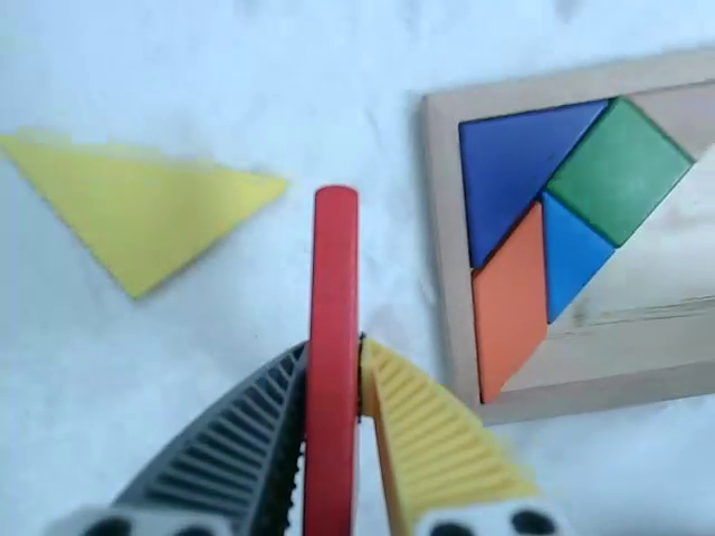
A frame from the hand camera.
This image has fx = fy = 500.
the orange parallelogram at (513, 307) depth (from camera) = 186 mm
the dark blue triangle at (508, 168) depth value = 170 mm
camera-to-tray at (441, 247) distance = 180 mm
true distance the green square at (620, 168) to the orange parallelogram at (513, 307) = 60 mm
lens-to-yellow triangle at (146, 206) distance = 171 mm
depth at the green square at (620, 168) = 173 mm
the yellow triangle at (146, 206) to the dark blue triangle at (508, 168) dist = 123 mm
